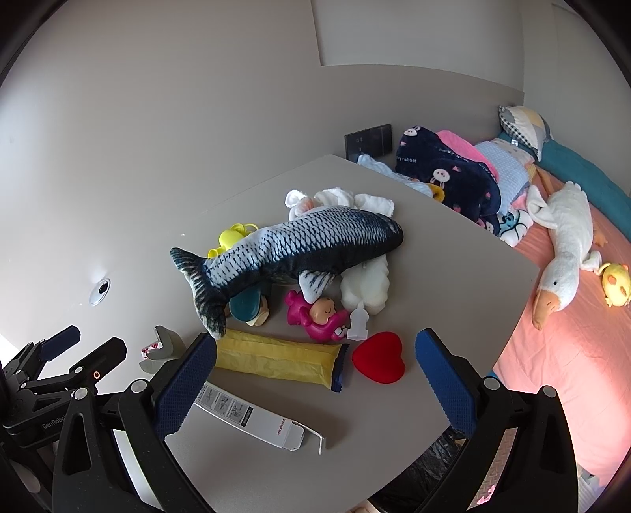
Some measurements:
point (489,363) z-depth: 180 mm
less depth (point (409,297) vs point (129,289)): point (409,297)
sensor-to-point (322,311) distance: 212 mm
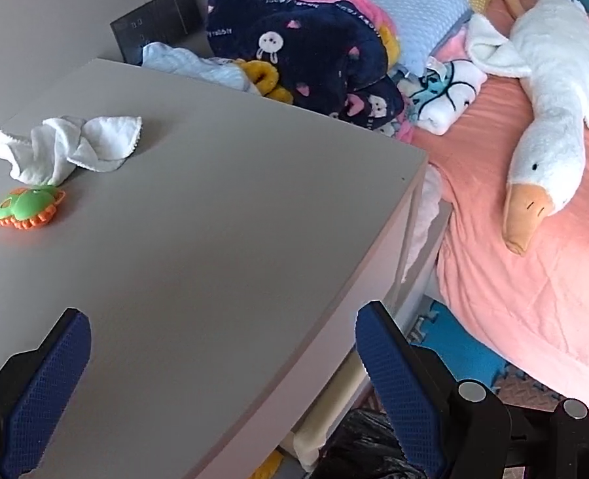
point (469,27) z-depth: 771 mm
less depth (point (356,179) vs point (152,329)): point (152,329)
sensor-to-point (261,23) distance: 525 mm
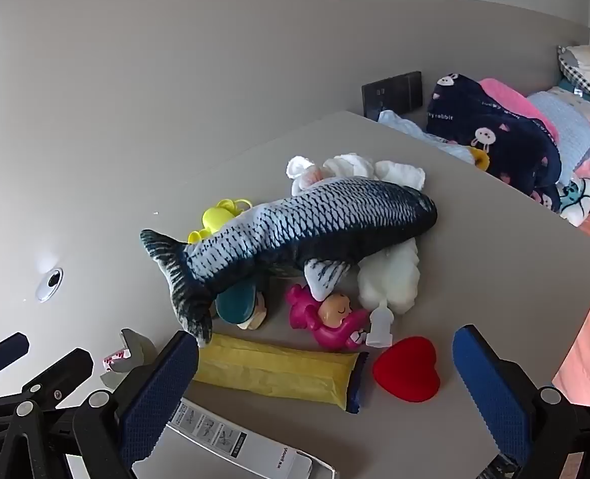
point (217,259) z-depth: 197 mm
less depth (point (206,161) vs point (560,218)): point (560,218)
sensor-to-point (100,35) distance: 263 mm
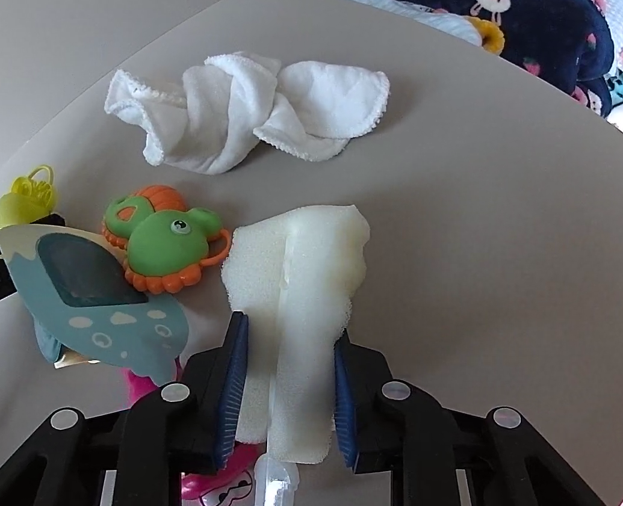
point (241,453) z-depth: 109 mm
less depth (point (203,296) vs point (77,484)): point (77,484)
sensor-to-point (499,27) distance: 303 mm
